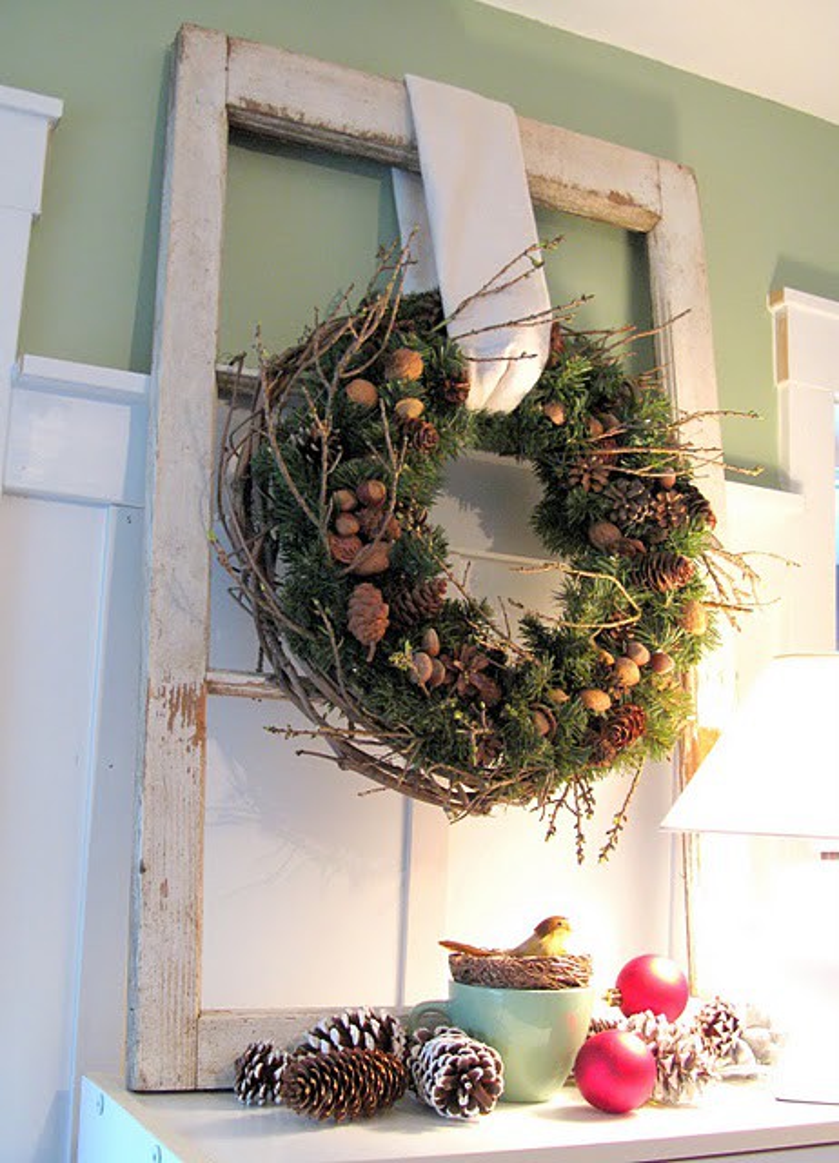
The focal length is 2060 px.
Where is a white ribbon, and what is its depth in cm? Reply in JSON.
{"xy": [478, 240], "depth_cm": 182.9}
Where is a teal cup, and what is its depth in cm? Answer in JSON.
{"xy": [518, 1031], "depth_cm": 157.3}
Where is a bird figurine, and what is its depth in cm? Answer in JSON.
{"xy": [529, 945], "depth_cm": 163.8}
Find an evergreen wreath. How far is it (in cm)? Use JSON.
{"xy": [407, 593], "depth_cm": 163.6}
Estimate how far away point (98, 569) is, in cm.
174.3
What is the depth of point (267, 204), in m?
1.863
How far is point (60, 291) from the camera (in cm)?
176.5
